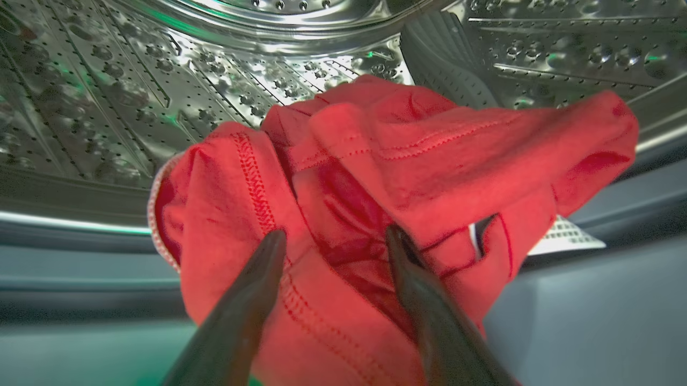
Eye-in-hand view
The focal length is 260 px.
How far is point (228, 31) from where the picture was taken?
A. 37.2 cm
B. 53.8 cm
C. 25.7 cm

C

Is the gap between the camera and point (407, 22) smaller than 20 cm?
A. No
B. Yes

A

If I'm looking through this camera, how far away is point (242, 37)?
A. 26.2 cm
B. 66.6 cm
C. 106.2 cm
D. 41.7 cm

A

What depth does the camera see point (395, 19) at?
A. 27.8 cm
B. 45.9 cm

A

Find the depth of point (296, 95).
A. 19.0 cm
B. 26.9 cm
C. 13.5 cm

B

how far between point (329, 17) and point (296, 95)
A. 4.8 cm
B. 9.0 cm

B

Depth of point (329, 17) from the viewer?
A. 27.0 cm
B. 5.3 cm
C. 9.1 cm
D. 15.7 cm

A

